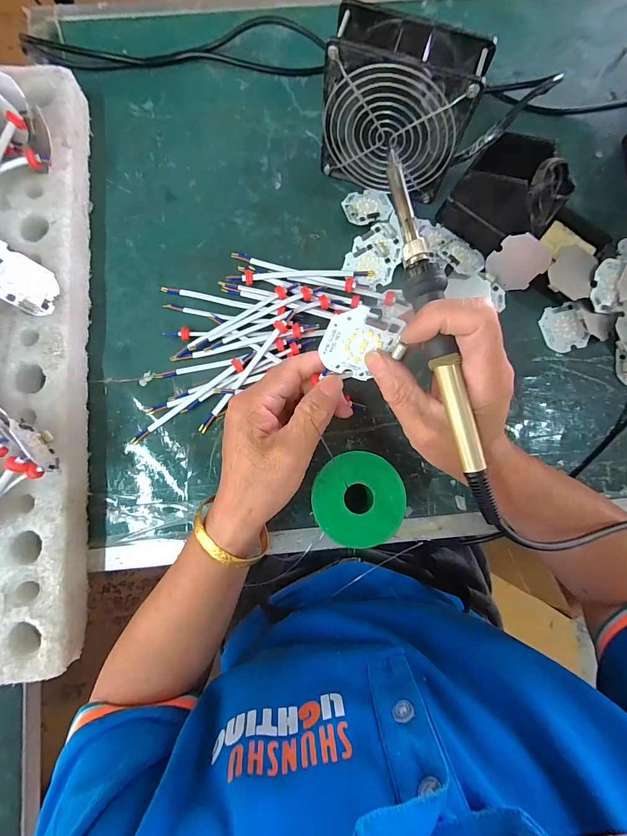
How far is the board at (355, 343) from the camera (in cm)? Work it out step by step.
Endpoints: (369, 307), (340, 376)
True size: about 4.4 cm
Apparent size = sqrt((369 - 340)^2 + (376 - 307)^2) = 75 px
Focal length: about 360 px
Distance from the camera = focal length * true size / apparent size = 360 * 4.4 / 75 = 21.1 cm
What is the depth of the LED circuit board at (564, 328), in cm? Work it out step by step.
Endpoints: (550, 307), (566, 353)
True size: about 4.8 cm
Apparent size = sqrt((566 - 550)^2 + (353 - 307)^2) = 49 px
Distance from the camera = focal length * true size / apparent size = 360 * 4.8 / 49 = 35.3 cm
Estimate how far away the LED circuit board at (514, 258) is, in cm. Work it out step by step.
Endpoints: (539, 240), (497, 284)
True size: about 5.8 cm
Apparent size = sqrt((539 - 497)^2 + (284 - 240)^2) = 61 px
Distance from the camera = focal length * true size / apparent size = 360 * 5.8 / 61 = 34.2 cm
